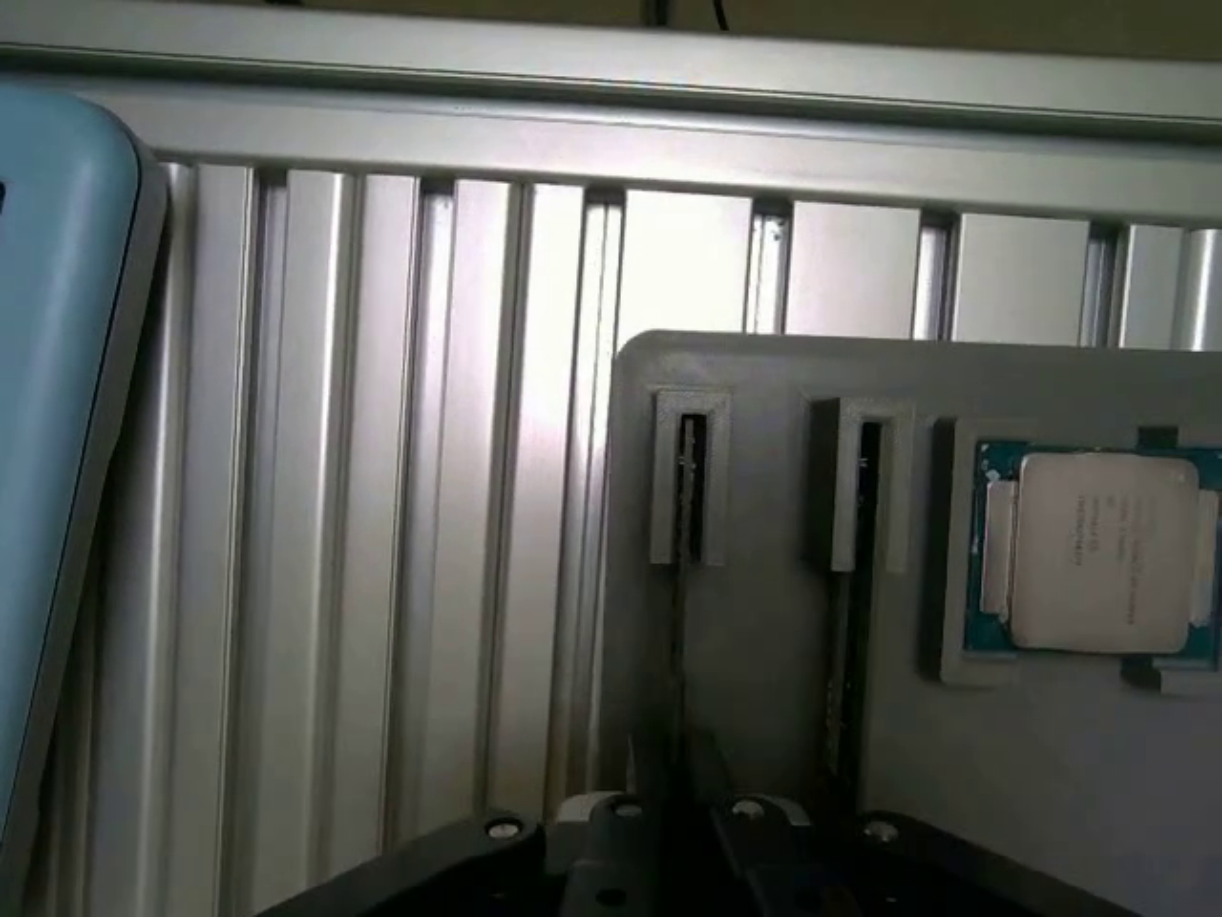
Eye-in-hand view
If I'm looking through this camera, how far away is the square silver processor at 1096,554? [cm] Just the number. 15.9
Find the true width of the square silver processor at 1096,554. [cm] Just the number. 4.0
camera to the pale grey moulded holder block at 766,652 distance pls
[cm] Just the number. 17.4
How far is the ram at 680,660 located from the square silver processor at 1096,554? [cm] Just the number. 9.2
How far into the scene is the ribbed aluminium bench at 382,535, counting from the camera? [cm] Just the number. 18.1
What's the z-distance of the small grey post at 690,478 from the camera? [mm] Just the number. 154
